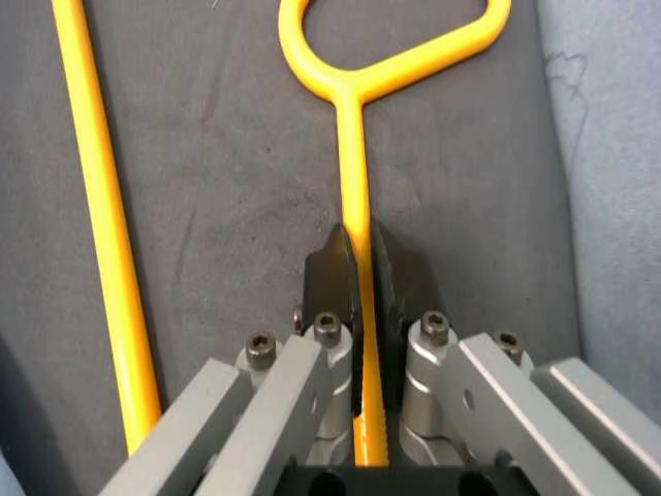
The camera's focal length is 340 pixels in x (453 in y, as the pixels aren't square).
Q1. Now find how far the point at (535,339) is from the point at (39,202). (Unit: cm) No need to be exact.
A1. Approx. 22 cm.

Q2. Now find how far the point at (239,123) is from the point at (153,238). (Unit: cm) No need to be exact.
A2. Approx. 5 cm.

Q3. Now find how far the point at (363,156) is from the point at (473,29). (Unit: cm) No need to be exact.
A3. Approx. 7 cm.

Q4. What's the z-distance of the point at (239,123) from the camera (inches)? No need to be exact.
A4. Approx. 6 in.

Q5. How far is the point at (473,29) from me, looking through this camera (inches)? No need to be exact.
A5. Approx. 6 in.

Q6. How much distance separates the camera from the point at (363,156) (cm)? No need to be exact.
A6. Approx. 15 cm.

